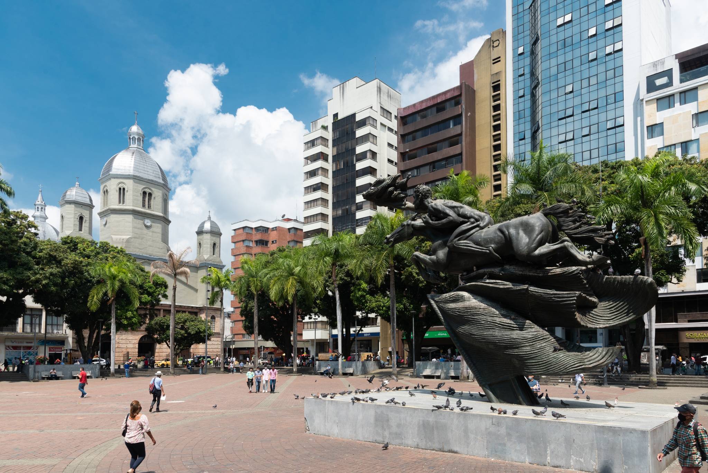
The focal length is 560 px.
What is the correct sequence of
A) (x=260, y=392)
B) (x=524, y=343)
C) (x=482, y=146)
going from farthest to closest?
1. (x=482, y=146)
2. (x=260, y=392)
3. (x=524, y=343)

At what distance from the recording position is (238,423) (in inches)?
625

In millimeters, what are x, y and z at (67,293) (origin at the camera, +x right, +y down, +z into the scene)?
(-21311, 4275, 41438)

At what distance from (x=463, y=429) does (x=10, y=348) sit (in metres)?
64.6

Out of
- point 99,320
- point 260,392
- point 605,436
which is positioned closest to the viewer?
point 605,436

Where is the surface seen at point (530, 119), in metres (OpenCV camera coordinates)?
(18.96, -12.55, 59.75)

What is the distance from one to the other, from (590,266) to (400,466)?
5.92m

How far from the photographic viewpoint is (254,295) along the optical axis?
49000mm

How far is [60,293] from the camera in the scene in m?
39.7

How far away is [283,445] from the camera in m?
11.9

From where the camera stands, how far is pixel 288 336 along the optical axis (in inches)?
2078

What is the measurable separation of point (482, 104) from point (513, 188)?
126ft

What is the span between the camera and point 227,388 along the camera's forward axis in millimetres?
30141

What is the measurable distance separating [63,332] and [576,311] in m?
67.7

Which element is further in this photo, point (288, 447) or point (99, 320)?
point (99, 320)

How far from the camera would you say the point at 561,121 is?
5522cm

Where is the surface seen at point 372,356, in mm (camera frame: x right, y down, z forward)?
(1817, 11975, 55688)

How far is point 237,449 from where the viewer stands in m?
11.6

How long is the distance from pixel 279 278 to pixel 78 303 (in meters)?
15.4

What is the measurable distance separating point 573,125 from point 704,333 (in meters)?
22.6

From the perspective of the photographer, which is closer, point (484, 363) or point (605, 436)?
point (605, 436)

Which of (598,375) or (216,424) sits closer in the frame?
(216,424)

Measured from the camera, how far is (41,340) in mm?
62969
